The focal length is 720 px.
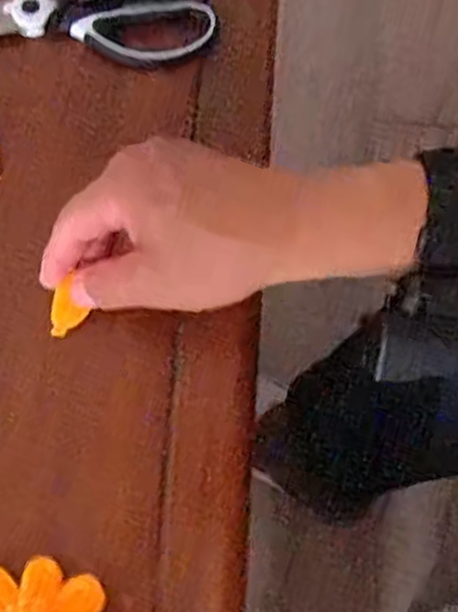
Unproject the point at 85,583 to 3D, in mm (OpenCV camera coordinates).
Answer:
(-72, 140, 358)

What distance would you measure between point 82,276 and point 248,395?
0.11m

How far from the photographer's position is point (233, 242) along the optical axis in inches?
12.74

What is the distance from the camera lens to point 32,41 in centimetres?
43.1

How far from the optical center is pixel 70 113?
0.43 meters

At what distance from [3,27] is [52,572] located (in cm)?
31.6

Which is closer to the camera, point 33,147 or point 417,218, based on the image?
point 417,218

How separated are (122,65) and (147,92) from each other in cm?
2.3

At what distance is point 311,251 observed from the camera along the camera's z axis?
12.60 inches

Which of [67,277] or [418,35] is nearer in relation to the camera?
[67,277]

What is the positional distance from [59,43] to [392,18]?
0.57m

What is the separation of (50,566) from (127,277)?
0.15 m

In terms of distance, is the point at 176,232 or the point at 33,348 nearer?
the point at 176,232

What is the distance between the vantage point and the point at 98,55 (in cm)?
43.4

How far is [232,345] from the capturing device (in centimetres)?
39.9

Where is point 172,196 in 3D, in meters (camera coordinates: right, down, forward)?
(-0.026, -0.049, 0.321)

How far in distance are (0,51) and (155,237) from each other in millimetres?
190

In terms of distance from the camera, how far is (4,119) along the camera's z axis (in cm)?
42.0

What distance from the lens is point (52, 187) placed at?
411mm

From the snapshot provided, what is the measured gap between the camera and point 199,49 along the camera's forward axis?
43.6cm

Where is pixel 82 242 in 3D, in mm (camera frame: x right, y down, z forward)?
(-75, -32, 363)

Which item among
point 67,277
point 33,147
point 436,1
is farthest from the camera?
point 436,1

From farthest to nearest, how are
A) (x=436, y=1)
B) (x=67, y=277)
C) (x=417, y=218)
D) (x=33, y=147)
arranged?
(x=436, y=1), (x=33, y=147), (x=67, y=277), (x=417, y=218)
